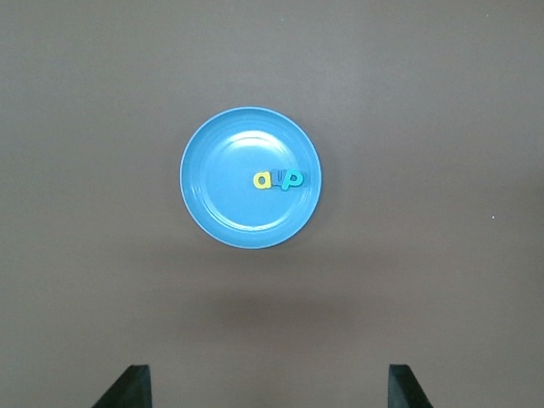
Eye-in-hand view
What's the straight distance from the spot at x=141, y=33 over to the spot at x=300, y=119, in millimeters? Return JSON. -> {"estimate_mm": 246}
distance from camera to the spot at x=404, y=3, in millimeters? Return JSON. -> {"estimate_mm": 555}
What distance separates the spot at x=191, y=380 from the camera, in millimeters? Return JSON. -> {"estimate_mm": 633}
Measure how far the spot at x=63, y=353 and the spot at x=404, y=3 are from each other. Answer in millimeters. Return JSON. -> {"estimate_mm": 723}
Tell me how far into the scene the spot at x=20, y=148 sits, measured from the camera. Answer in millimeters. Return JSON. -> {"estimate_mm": 598}
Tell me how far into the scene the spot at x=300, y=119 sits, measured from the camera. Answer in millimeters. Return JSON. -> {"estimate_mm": 579}
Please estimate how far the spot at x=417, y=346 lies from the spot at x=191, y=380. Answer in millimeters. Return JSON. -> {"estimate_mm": 361}
